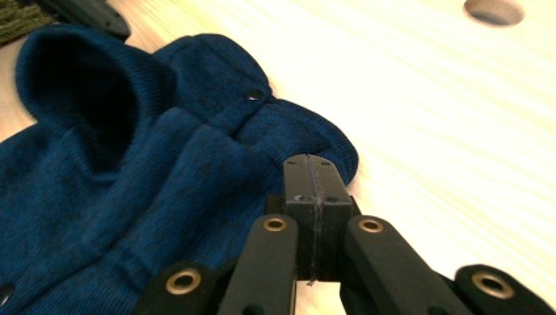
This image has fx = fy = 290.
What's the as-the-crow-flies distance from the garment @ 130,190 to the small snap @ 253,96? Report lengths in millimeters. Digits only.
95
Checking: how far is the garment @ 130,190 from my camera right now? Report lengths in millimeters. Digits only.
137
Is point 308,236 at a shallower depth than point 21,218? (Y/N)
Y
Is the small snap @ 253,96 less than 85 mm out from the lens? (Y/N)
N
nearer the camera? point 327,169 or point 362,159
point 327,169
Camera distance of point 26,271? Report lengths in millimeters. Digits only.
129
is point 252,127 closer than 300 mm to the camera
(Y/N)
Y
